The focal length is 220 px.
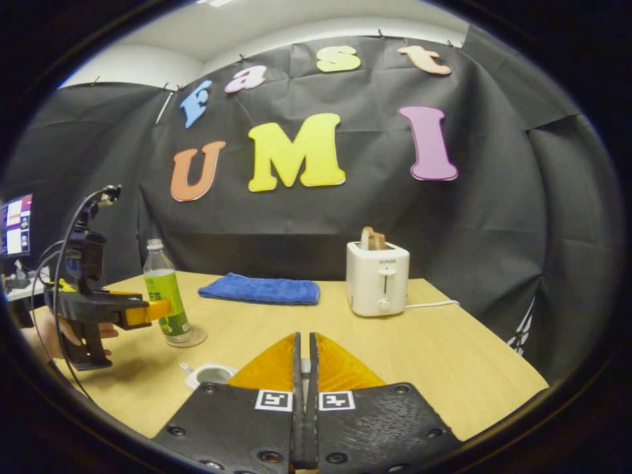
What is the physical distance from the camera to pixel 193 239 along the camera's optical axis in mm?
788

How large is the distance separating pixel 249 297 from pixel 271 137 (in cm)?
64.7

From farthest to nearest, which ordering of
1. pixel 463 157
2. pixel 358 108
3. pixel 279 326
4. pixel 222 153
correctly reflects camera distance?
pixel 222 153, pixel 358 108, pixel 463 157, pixel 279 326

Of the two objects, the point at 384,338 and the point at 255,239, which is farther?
the point at 255,239

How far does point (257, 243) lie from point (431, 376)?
2.249 feet

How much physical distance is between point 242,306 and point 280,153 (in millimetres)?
596

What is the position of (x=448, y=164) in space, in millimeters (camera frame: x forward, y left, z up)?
(514, -411, 257)

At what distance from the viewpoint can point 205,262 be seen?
2.584 ft

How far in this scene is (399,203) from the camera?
0.606 meters

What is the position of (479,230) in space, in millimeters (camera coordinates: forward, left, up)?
(526, -534, 28)

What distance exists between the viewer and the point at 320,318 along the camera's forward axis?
449 millimetres

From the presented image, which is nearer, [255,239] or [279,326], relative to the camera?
[279,326]

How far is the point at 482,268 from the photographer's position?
0.532 metres

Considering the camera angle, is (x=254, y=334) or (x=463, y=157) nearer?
(x=254, y=334)

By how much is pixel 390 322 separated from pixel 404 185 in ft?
1.470

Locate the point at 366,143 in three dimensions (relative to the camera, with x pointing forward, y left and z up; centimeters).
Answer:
(61.5, -16.8, 34.9)

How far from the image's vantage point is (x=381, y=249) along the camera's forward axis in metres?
0.502

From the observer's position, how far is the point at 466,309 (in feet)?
1.840

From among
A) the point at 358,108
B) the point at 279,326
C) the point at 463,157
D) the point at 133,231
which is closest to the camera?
the point at 279,326

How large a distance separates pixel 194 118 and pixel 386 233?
1.125 metres

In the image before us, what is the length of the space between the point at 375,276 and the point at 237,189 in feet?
2.019

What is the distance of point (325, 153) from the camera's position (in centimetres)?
65.9

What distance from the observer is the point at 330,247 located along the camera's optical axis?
681mm
